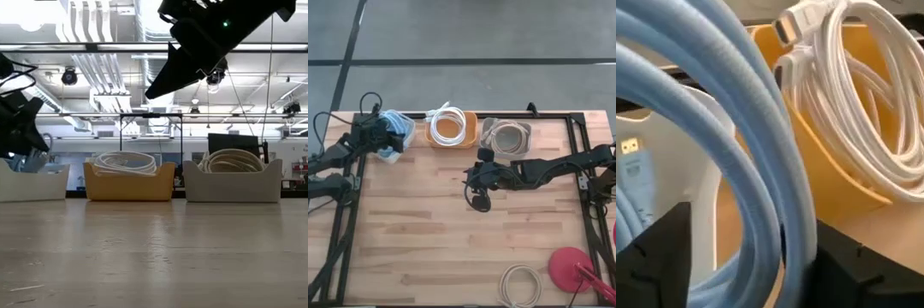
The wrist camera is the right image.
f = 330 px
[request] Where along the depth axis is the spot at [875, 52], counting from the camera? Reply in plain English.
[reply] The spot at [875, 52] sits 32.2 cm from the camera.
[request] how far apart the spot at [838, 36] and the light blue coil at [686, 107]
Reply in plain English.
[reply] The estimated distance from the light blue coil at [686, 107] to the spot at [838, 36] is 17.4 cm.
[request] The light blue coil at [686, 107]: less than 4.2 cm from camera?
[reply] No
[request] Tell me if the spot at [844, 3] is farther away than the spot at [751, 167].
[reply] Yes
[request] Figure out whether the spot at [904, 58] or the spot at [838, 36] is nearer the camera. Reply in plain English.
[reply] Out of the spot at [838, 36] and the spot at [904, 58], closest to the camera is the spot at [838, 36].
